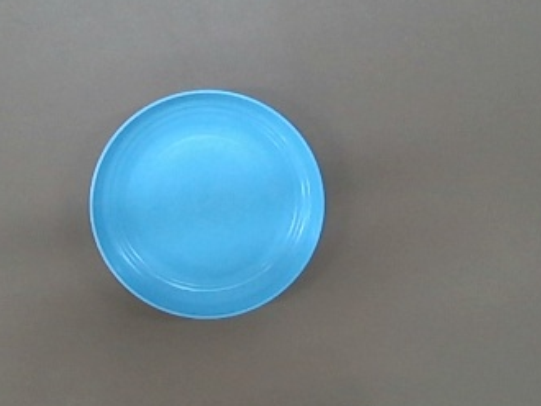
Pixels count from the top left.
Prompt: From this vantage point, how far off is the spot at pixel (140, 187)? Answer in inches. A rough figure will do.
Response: 21 in

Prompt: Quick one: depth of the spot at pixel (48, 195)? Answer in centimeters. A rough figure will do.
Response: 54 cm

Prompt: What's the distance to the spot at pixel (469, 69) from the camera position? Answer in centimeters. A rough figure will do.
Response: 56 cm

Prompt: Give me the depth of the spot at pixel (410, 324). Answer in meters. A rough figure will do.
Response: 0.60 m

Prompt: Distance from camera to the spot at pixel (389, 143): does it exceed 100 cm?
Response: No

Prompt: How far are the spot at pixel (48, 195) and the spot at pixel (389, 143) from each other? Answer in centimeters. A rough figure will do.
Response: 30 cm

